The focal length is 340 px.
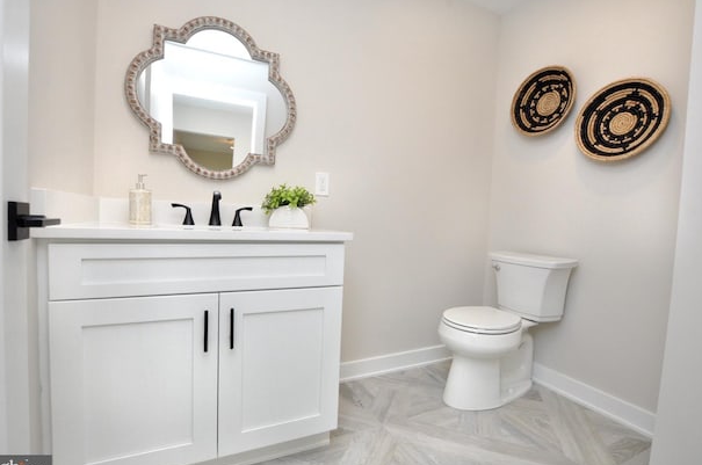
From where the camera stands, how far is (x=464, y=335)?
1611 mm

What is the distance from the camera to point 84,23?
3.98 feet

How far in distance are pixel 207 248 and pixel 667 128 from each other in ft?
6.55

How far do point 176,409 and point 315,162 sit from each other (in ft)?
4.04

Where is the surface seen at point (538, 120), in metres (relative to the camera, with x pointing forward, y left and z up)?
(2.06, -1.12, 0.67)

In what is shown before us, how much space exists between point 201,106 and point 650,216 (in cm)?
211

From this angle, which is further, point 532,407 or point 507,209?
point 507,209

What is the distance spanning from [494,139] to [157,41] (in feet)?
6.69

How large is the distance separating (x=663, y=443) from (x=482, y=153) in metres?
1.72

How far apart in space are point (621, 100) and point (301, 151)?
1.58 metres

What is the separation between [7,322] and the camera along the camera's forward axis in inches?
20.7

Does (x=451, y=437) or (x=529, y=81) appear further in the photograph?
(x=529, y=81)

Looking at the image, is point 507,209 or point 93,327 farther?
point 507,209

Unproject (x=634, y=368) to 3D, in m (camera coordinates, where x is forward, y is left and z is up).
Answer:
(1.63, -1.34, -0.64)

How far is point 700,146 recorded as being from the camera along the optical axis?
3.62ft

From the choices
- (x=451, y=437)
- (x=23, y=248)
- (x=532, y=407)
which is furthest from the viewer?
(x=532, y=407)

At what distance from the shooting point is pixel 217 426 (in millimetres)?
1122

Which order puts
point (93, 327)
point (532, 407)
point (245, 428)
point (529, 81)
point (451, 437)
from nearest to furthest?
point (93, 327)
point (245, 428)
point (451, 437)
point (532, 407)
point (529, 81)

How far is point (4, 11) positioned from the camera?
0.50 meters

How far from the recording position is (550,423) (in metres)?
1.61

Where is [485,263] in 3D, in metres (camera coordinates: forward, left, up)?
(2.40, -0.94, -0.22)

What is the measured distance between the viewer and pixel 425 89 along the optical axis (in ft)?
6.85

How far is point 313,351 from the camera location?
1.27 m
